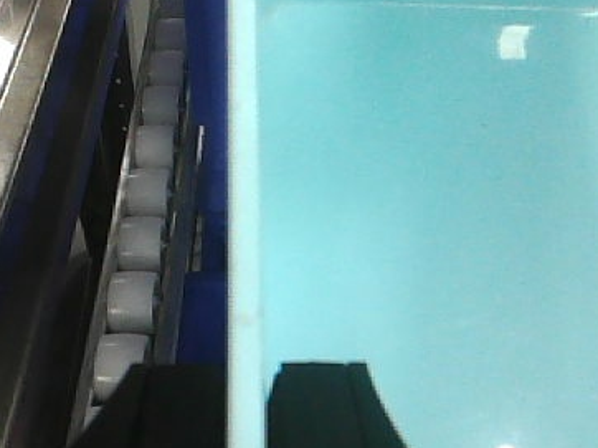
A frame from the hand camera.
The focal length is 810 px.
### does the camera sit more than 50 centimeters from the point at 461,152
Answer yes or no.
no

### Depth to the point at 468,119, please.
0.221 meters

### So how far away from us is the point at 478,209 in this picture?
0.213 meters

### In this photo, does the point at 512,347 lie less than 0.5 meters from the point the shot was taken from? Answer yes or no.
yes

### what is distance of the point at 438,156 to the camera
0.219 meters

